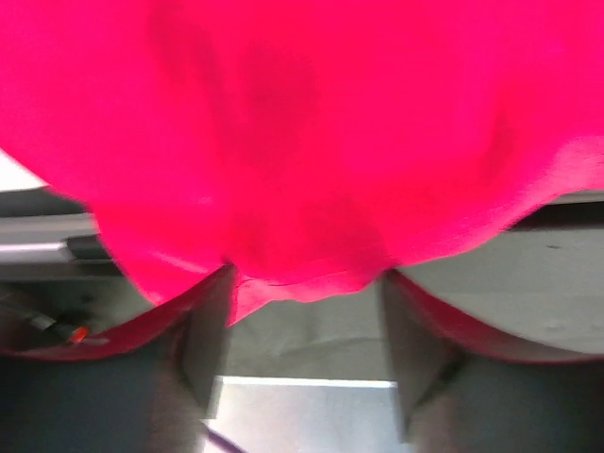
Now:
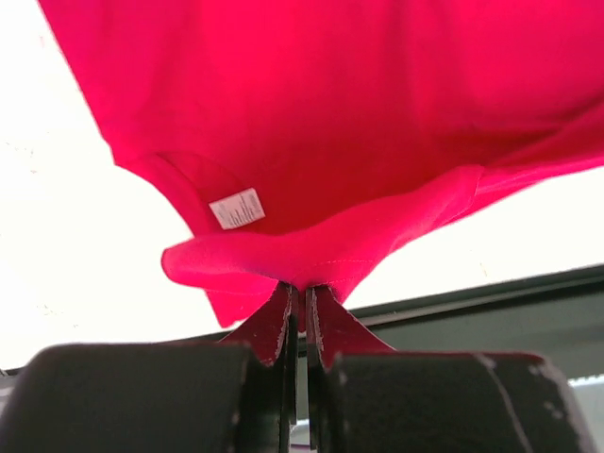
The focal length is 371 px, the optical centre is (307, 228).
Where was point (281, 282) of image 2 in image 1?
on the gripper
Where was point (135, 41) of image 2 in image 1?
out of view
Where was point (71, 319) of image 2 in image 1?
out of view
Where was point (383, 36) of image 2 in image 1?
out of view
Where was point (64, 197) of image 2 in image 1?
out of view
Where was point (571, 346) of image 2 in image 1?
out of view
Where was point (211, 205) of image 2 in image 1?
out of view
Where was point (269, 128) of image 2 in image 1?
out of view
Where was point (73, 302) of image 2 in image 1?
out of view
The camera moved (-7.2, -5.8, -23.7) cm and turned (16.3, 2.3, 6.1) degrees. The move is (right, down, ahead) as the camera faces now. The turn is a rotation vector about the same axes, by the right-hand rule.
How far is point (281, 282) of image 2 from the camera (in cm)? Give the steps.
In image 1: it moves with the camera, so can't triangulate
Depth ≈ 12.1 cm
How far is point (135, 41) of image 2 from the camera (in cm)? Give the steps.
In image 1: out of view, so can't triangulate
Depth ≈ 24.2 cm
